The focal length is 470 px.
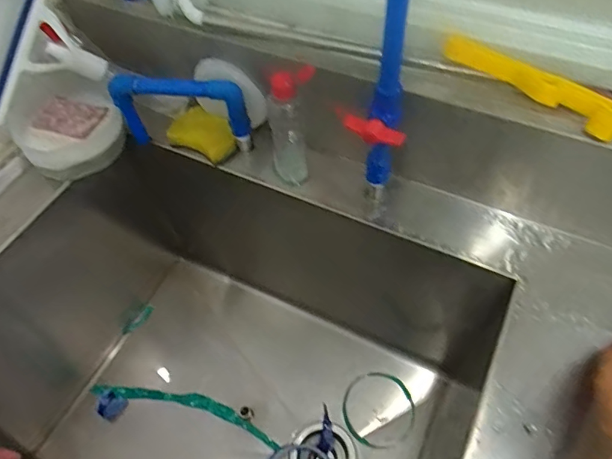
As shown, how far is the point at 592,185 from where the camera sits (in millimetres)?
527

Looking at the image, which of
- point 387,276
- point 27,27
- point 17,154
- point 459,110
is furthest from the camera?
point 387,276

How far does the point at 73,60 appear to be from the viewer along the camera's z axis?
2.072 ft

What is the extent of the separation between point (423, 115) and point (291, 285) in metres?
0.71

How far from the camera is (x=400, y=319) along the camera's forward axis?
3.571 ft

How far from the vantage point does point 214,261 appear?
1.10 meters

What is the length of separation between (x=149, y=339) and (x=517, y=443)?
72.5 centimetres

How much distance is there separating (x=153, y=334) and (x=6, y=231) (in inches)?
16.21

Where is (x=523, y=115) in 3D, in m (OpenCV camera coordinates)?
(0.235, -0.124, 0.510)

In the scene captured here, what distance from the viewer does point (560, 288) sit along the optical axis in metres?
0.58

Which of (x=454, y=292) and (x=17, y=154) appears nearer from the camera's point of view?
(x=17, y=154)

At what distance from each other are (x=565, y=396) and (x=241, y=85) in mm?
526

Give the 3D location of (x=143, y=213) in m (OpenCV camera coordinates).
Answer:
(-0.324, -0.032, 0.938)

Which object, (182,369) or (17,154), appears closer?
(17,154)

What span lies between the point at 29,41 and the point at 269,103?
13.09 inches

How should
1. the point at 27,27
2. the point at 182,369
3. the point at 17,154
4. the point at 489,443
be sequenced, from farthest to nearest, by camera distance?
1. the point at 182,369
2. the point at 17,154
3. the point at 27,27
4. the point at 489,443

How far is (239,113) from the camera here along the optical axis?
2.051ft

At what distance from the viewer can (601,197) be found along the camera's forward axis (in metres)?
0.53

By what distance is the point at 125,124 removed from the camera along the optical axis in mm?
660

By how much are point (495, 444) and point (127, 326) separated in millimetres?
737

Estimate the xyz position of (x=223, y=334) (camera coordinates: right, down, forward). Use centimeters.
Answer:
(-17.3, 22.1, 99.5)

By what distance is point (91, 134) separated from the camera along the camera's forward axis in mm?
645

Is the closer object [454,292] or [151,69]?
[151,69]
